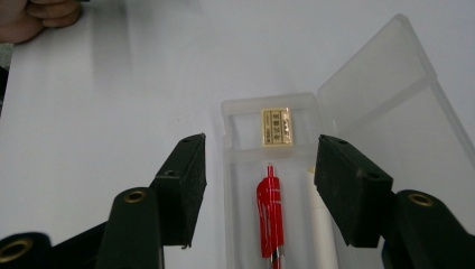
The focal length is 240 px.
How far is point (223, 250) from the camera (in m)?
0.158
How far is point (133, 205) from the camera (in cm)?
6.2
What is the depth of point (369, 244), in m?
0.072
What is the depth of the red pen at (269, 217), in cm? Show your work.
True size ≈ 1.5 cm
Edge pixels: (258, 218), (282, 216)
Size in the image = √((282 - 258)² + (218 - 216)²) = 24 px
Depth = focal length · true size / size in the image = 240 · 1.5 / 24 = 15.0 cm
